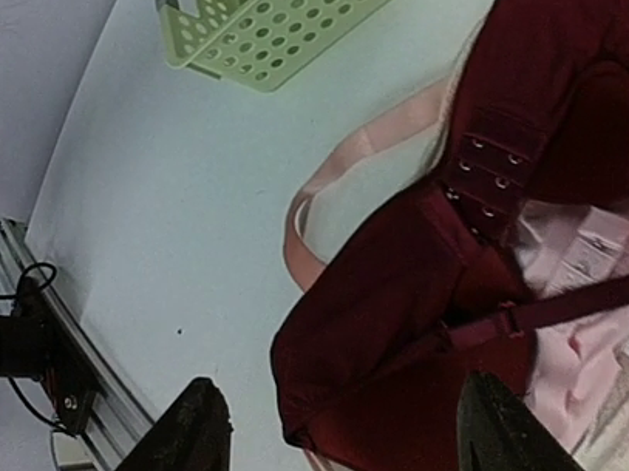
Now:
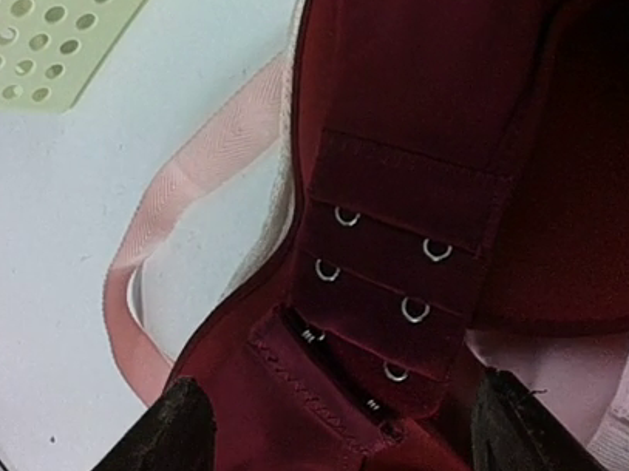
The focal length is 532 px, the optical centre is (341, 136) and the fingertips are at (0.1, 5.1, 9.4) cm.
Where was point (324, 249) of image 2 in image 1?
[466, 156]
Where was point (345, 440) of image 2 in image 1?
[455, 255]
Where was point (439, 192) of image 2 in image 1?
[524, 136]
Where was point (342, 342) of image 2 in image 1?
[466, 197]
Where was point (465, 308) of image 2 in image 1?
[528, 185]
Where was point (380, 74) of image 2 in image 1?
[506, 87]
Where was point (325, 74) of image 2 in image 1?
[479, 85]
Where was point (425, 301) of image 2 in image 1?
[507, 179]
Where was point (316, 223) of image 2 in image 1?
[463, 145]
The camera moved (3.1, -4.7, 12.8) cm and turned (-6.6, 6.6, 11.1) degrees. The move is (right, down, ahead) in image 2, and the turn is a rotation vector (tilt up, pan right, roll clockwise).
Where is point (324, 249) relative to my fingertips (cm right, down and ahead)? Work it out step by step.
Same point in image 1: (466, 156)
Lens distortion: small
Corrected for the turn = (466, 156) rotated by (6.6, -6.6, -11.1) degrees = (399, 77)
Shift in y = 77 − 249 = -172 px
Pixels from centre = 77 − 136 = -59 px
Depth = (focal length × move down − pixels from centre × move ahead) ÷ shift = (532 × (-4.7) − (-59) × 12.8) ÷ (-172) = (-2500.4 − (-755.2)) ÷ (-172) = -1745.2 ÷ (-172) = 10.1 cm
Right of the camera = (x − centre x) × depth ÷ focal length = (324 − 341) × 10.1 ÷ 532 = -0.3 cm
Down from the camera = (y − centre y) × depth ÷ focal length = (249 − 136) × 10.1 ÷ 532 = 2.1 cm
Offset = (right, down, depth) − fingertips = (-0.3, 2.1, 10.1) − (0.1, 5.1, 9.4) = (-0.4, -3.0, 0.7) cm
If I closed now, would that point be between the fingertips? no
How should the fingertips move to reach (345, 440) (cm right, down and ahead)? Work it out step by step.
Same point in image 1: (455, 255)
Lens distortion: too large to triangulate
Depth ≈ 10.0 cm
Right of the camera ≈ 0.1 cm
Down from the camera ≈ 6.5 cm
Offset = (right, down, depth) − fingertips = (0.1, 6.5, 10.0) − (0.1, 5.1, 9.4) = (0.0, 1.4, 0.6) cm
If I closed now, would that point be between the fingertips? maybe
